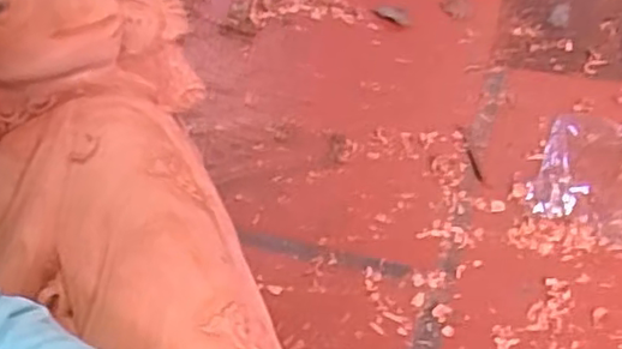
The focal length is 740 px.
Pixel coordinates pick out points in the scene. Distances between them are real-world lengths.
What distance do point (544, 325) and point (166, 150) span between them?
0.348m

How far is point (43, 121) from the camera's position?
1.427ft

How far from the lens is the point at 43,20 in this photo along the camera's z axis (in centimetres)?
42.1

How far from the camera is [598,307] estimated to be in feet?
1.968

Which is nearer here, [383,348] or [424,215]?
[383,348]

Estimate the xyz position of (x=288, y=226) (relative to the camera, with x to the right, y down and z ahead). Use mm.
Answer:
(-20, 47, 670)

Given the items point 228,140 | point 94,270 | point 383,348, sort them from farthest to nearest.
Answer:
point 228,140 → point 383,348 → point 94,270

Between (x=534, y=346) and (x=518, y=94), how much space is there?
28.4 centimetres

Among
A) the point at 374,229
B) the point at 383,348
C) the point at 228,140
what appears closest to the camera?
the point at 383,348

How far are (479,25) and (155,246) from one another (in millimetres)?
581

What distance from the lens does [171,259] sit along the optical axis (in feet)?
1.140

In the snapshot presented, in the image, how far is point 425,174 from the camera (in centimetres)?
69.4

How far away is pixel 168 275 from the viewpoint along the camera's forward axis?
1.113ft

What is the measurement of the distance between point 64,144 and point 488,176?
41.3cm

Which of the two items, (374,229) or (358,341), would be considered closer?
(358,341)

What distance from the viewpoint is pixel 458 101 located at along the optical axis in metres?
0.746

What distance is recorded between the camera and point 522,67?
79.5 cm

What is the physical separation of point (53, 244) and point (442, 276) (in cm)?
36.6

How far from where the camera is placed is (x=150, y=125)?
43.6 centimetres

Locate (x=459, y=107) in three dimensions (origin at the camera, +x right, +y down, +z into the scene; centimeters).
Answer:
(14.9, -6.7, 74.1)

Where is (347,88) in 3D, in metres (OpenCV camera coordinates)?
(0.039, -0.091, 0.781)

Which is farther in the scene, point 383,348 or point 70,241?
point 383,348

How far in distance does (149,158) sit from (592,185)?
42.0 centimetres
